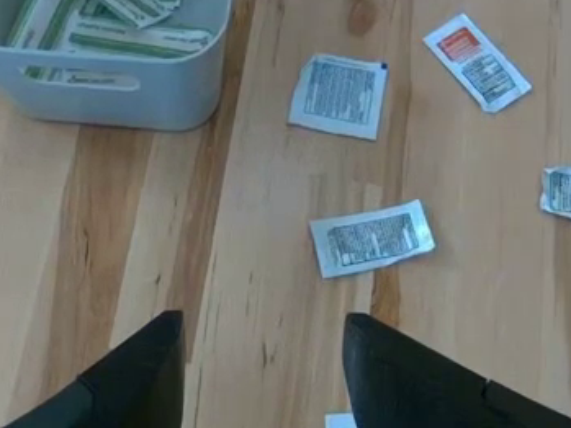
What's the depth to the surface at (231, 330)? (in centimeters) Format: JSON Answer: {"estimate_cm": 27.2}
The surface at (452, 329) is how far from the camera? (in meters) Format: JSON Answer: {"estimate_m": 0.282}
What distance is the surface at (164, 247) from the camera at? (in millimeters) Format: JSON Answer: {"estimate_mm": 283}
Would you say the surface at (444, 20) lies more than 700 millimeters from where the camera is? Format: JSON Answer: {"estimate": false}
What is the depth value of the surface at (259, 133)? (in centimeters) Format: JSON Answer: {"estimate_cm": 30.7}
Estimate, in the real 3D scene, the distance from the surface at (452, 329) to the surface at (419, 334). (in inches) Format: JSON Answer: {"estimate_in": 0.7}
